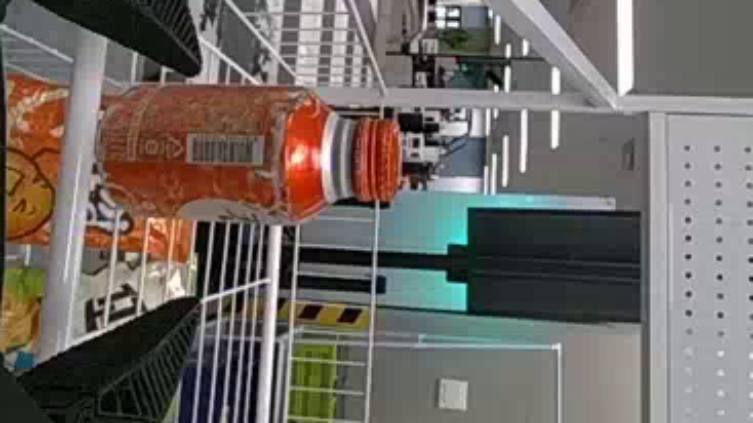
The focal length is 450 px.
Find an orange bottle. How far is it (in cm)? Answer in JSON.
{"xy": [218, 152], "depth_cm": 18.1}
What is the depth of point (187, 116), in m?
0.19
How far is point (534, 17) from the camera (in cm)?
24.6
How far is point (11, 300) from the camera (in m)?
0.38
